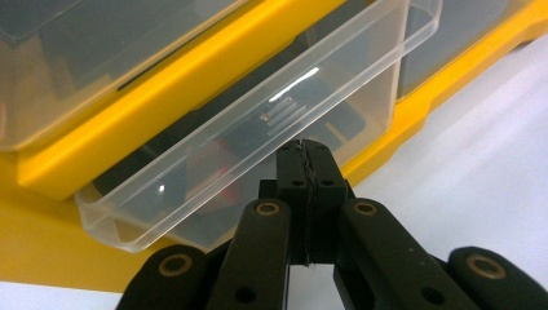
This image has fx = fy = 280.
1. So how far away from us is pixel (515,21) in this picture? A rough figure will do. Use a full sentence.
Looking through the camera, pixel (515,21) is about 16 centimetres away.
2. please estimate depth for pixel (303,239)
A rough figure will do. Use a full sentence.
The distance from the camera to pixel (303,239) is 8 centimetres.
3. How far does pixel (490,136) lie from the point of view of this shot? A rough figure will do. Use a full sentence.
The camera sees pixel (490,136) at a depth of 15 centimetres.
